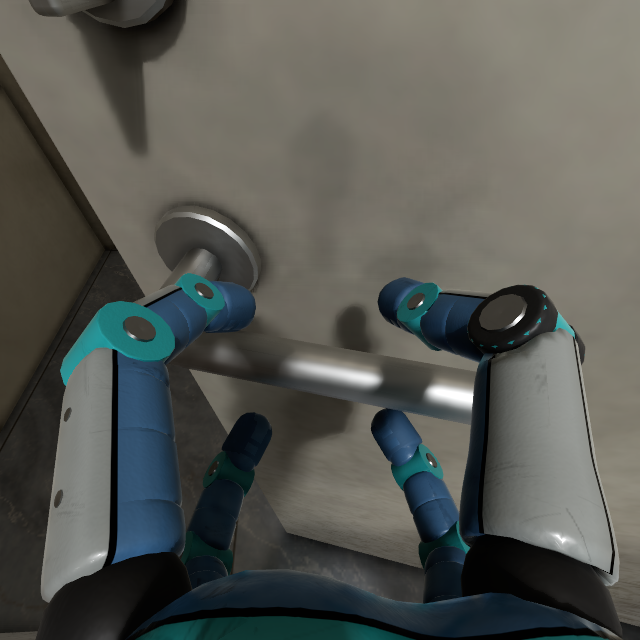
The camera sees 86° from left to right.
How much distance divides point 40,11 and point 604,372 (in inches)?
9.72

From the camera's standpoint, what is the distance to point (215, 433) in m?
1.131

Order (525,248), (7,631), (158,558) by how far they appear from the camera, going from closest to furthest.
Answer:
(158,558) → (525,248) → (7,631)

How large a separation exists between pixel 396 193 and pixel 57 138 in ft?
0.455

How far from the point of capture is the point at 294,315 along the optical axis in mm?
192

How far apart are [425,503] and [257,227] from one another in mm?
125

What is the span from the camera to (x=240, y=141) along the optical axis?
0.122 m

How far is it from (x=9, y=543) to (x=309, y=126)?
1.377 metres

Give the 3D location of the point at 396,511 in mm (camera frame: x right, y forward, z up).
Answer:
(109, 484, -273)

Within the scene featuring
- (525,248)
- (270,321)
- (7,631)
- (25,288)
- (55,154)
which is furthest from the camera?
(55,154)

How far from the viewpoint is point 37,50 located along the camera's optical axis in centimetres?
11.4

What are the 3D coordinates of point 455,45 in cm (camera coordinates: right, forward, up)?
(3.6, 8.9, 7.2)

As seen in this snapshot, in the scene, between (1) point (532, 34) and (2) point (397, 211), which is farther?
(2) point (397, 211)

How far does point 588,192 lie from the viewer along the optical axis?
0.359 ft

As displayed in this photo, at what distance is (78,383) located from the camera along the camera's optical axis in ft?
0.177

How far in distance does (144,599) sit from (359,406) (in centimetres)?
23.1

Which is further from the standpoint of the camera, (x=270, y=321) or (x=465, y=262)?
(x=270, y=321)

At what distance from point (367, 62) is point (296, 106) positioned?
2.5 cm

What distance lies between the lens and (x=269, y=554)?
91.6 centimetres

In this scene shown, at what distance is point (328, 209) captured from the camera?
0.444 feet

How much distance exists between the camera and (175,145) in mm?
129

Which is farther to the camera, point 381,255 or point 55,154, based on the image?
point 55,154

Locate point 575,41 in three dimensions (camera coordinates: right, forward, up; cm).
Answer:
(6.3, 8.4, 6.9)
